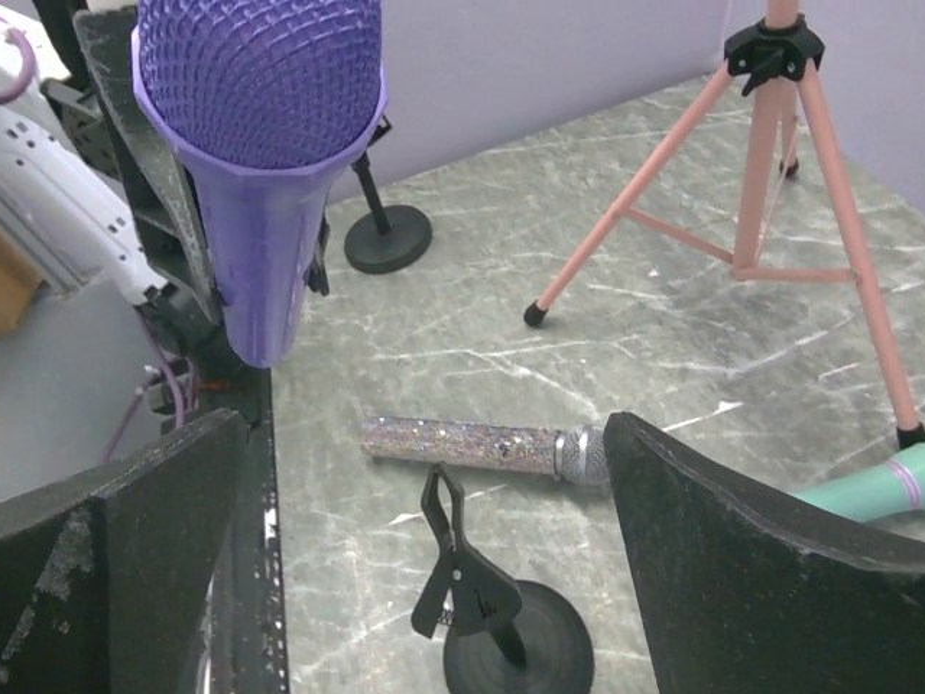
**Question:** Is the purple microphone seen at (257, 73) sitting left or right of the fingertips? Tell me briefly.
**Answer:** Hmm, left.

**Question:** need to line the fingers up with the glittery microphone seen at (555, 454), which way, left or right? Tell me briefly.
**Answer:** Right, I think.

**Question:** Where does the black round-base stand seen at (551, 649) sit laterally compared with the fingertips? Tell me briefly.
**Answer:** About 81 mm to the right.

